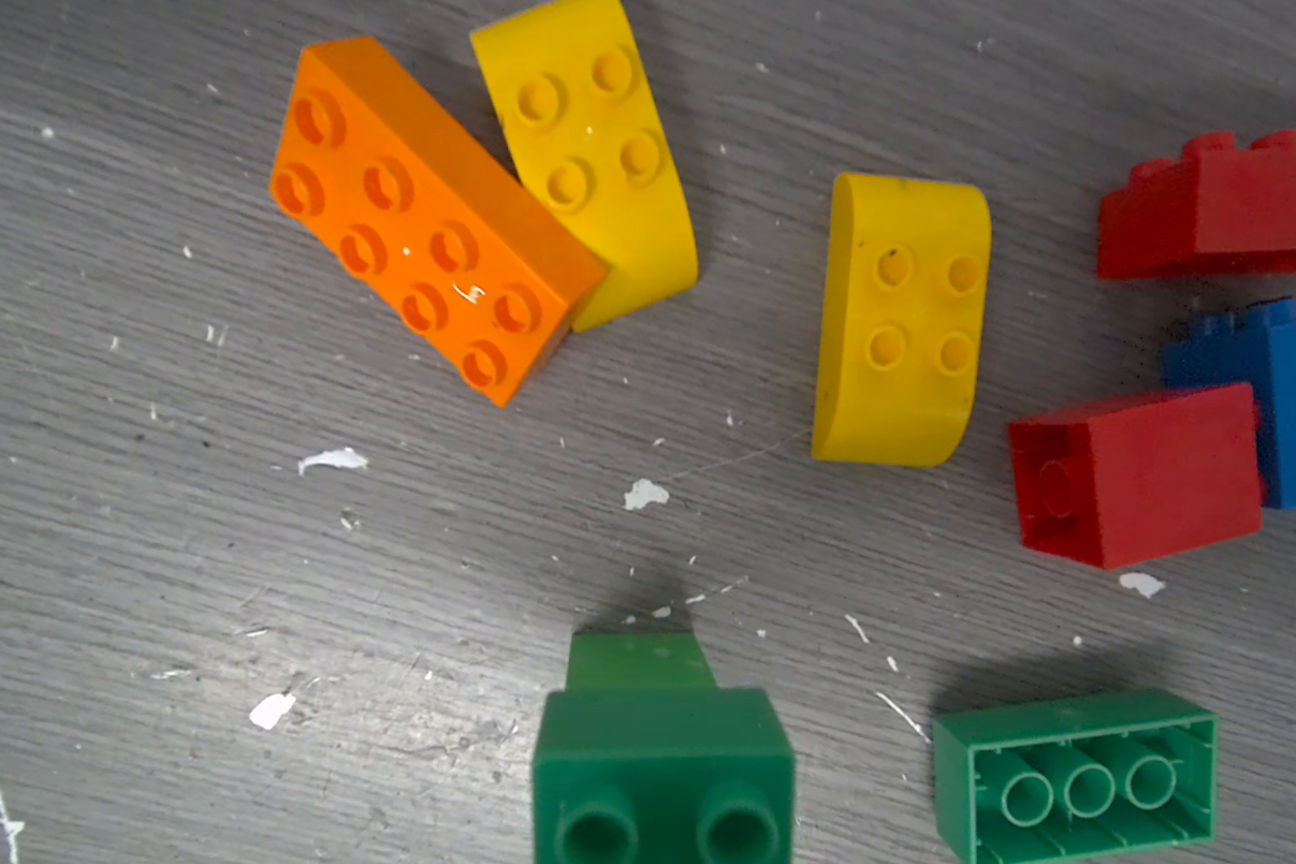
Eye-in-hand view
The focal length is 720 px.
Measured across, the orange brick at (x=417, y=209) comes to 3.6 centimetres.
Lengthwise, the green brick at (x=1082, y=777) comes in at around 6.9 centimetres.
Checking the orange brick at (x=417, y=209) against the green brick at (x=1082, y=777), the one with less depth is the orange brick.
